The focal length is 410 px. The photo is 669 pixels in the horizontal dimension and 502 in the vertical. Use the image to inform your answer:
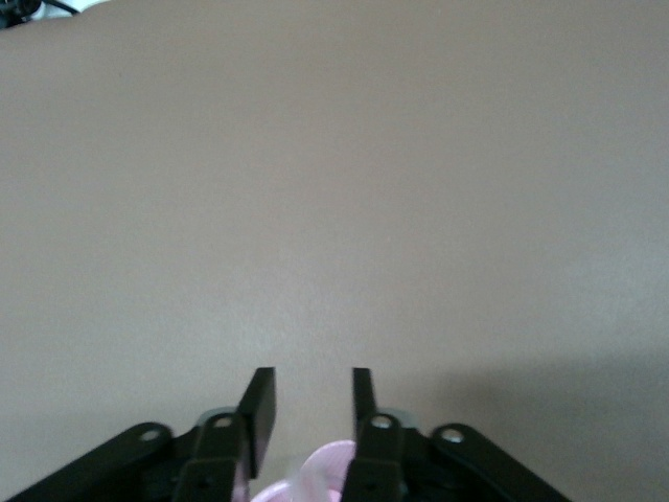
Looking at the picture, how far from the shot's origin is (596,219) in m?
0.28

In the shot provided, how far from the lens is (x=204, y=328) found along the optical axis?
0.32 meters

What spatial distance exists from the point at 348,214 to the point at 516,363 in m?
0.16

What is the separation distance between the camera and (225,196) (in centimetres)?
34.1

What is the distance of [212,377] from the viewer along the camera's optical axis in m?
0.31

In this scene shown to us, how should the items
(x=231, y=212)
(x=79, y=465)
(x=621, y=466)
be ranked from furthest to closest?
(x=231, y=212) > (x=621, y=466) > (x=79, y=465)

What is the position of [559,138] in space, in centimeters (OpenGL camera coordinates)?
(16.4, 8.7, -29.8)

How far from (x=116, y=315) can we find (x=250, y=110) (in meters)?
0.21

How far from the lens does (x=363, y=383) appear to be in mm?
148

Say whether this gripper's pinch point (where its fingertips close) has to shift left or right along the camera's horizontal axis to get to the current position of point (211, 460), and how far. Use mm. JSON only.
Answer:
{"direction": "left", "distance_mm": 19}

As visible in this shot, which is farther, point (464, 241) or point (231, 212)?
point (231, 212)

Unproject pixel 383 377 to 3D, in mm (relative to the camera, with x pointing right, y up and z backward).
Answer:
(32, -85, -283)

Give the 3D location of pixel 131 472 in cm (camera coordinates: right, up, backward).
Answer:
(-5.1, -5.3, -9.9)

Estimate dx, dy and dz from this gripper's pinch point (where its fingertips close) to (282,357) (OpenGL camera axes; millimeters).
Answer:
(-30, -13, -135)

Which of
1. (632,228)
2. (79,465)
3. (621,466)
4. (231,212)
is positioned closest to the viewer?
(79,465)

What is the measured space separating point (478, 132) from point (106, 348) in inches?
13.54

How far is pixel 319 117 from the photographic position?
341 mm

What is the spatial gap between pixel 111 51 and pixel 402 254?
0.36 metres

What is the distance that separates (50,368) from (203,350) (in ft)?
0.45

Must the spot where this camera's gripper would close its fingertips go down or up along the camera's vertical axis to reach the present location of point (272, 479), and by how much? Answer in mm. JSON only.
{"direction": "down", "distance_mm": 94}

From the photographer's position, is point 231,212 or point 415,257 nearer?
point 415,257

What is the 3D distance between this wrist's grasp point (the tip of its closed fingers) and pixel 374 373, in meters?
0.13

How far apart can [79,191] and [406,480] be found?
1.270ft

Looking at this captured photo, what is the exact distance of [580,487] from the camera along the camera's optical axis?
245 mm

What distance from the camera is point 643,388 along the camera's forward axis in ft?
0.82

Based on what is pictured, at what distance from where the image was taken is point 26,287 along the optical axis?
0.36 m

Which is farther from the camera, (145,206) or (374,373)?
(145,206)
